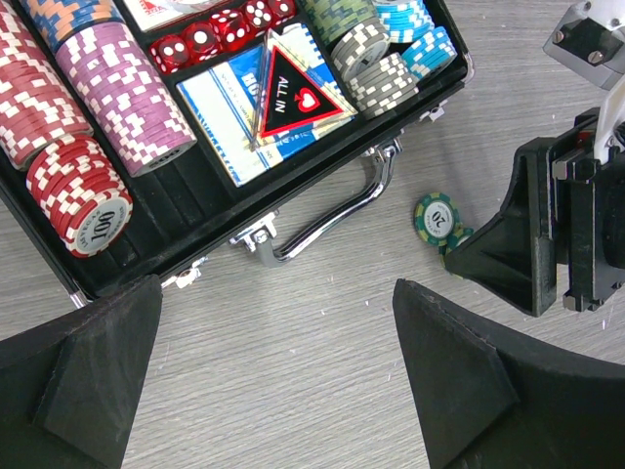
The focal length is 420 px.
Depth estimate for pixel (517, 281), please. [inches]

10.6 inches

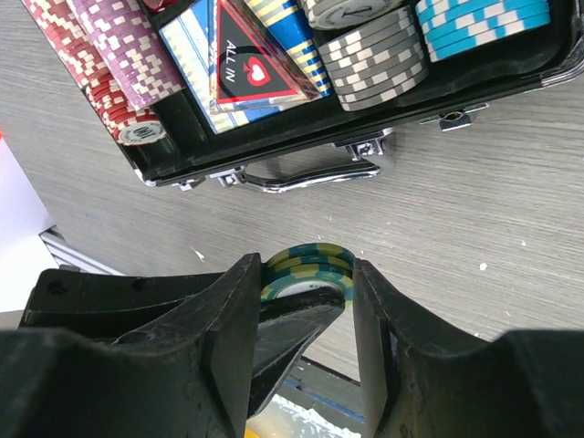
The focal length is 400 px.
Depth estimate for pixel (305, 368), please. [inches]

16.7 inches

